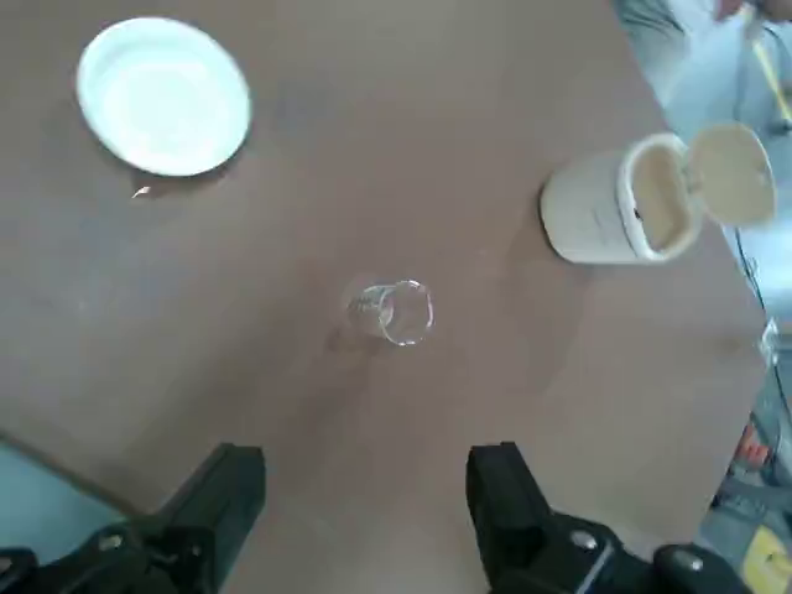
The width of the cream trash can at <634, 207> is 13.2 cm.
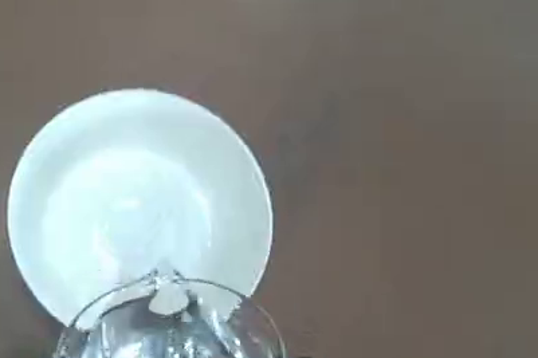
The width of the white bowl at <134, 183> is 11.7 cm.
